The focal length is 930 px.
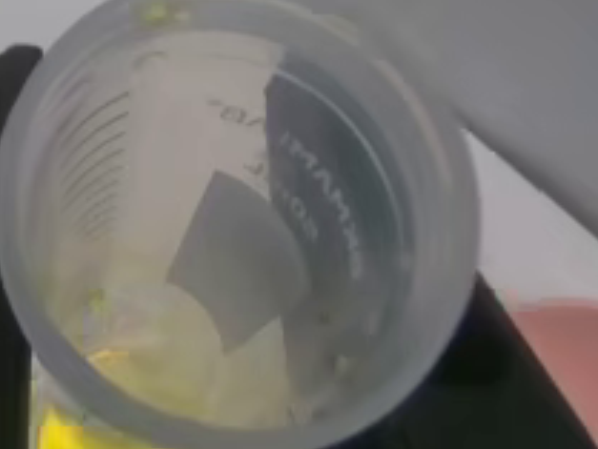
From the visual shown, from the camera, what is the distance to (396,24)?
41.2cm

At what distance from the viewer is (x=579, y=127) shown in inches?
15.61

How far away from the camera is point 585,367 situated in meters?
0.361

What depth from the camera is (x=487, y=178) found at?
1.412 ft

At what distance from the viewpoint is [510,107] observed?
1.346 ft

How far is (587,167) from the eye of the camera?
413mm
